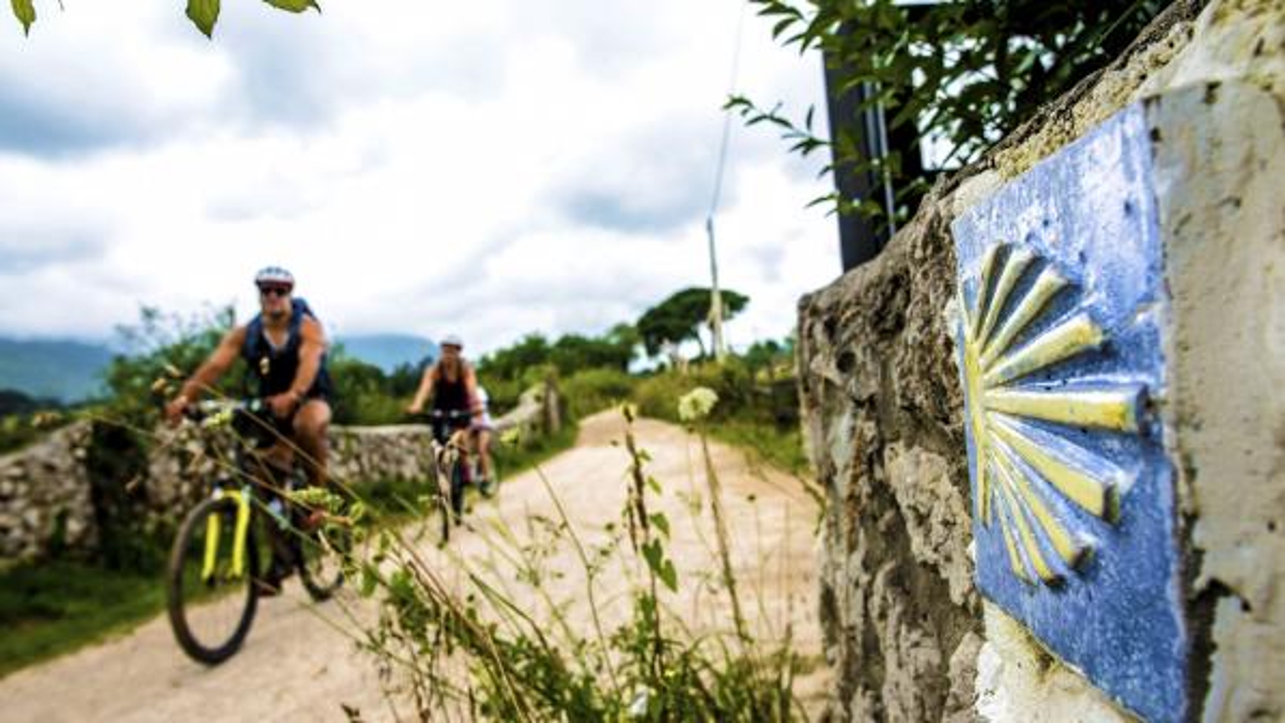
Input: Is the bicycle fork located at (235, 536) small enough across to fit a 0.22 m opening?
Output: yes
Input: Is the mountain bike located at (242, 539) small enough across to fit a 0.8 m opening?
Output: yes
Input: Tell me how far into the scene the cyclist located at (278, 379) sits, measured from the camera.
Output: ~4.16 m
